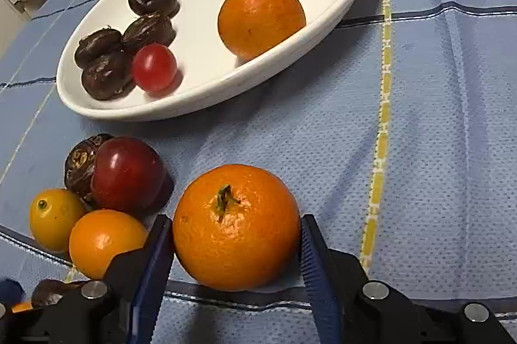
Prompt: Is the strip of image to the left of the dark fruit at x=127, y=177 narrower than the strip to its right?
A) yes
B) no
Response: A)

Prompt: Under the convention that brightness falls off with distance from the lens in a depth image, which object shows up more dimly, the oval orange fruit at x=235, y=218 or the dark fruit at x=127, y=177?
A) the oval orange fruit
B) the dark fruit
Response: B)

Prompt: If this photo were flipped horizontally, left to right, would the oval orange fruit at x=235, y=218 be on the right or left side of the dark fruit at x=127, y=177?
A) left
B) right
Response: A)

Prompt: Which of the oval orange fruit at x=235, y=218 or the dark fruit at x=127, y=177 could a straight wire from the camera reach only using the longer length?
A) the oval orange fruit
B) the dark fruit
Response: B)

